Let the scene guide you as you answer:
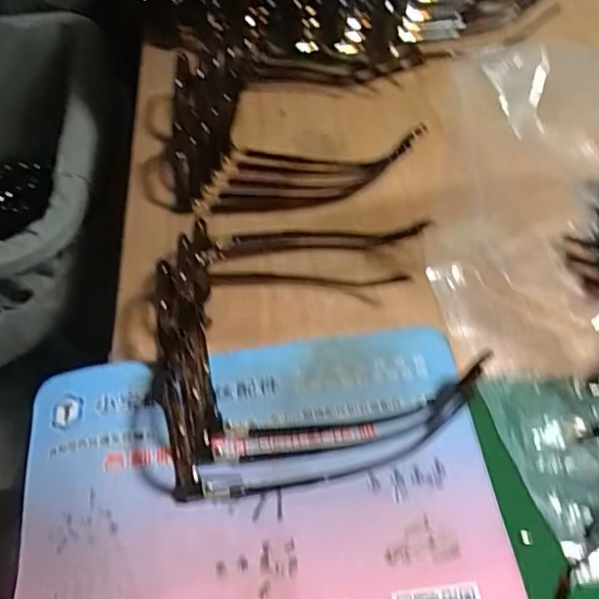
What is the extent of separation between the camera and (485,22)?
54.5 cm

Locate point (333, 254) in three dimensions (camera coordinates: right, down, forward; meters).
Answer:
(0.023, -0.030, 0.390)

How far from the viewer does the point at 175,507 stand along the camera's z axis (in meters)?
0.289

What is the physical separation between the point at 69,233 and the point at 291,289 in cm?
31.2

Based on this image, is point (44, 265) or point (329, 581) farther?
point (44, 265)

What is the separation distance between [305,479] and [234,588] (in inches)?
2.33

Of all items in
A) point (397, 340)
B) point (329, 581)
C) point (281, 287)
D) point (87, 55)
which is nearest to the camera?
point (329, 581)

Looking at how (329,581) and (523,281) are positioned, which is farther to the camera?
(523,281)

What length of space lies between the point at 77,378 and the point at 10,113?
25.67 inches

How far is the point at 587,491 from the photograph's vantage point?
0.280 metres

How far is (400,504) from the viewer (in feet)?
0.931

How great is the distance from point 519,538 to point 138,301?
10.00 inches

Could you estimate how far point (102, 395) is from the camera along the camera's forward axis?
326mm

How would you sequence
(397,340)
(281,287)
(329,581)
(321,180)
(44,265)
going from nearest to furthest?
(329,581), (397,340), (281,287), (321,180), (44,265)

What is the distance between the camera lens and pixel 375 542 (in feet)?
0.894

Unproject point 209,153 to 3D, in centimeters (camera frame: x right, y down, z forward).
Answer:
(-6.5, -10.6, 42.9)

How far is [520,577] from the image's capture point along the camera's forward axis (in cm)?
26.2

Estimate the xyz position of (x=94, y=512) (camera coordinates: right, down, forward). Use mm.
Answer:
(-101, 105, 289)

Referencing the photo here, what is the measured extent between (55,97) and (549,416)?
0.759 metres

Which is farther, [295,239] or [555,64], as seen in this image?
[295,239]

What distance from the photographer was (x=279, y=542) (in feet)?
0.904

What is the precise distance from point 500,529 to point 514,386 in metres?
0.081

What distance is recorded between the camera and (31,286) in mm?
596
